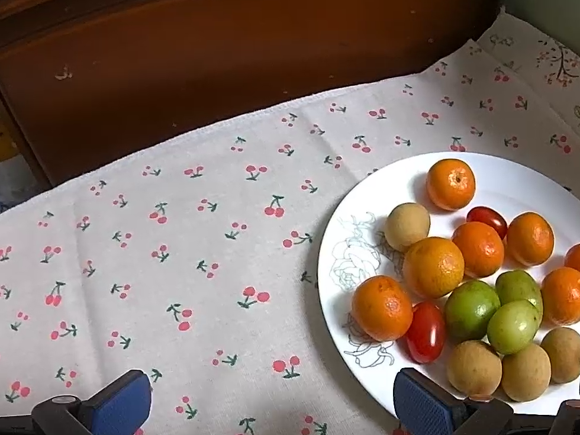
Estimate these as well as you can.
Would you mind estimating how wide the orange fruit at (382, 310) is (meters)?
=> My estimate is 0.03m.
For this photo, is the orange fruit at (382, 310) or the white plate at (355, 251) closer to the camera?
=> Should be the orange fruit.
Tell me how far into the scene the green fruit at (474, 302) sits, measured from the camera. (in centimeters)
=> 20cm, roughly.
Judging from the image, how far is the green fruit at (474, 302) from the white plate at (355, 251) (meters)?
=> Close to 0.08m.
